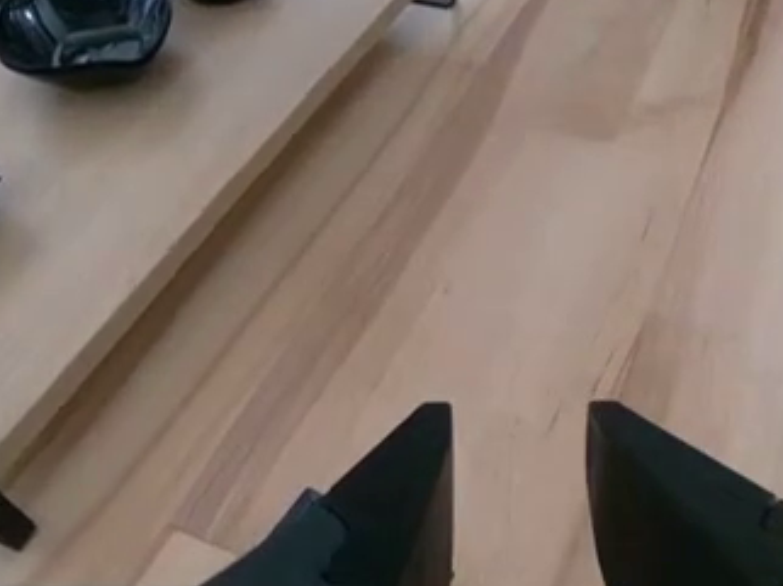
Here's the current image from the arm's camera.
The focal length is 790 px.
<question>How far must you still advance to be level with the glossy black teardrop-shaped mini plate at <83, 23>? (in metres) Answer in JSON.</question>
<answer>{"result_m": 0.315}</answer>
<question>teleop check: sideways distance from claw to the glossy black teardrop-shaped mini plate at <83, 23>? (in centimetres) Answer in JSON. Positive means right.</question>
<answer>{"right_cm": -19.5}</answer>
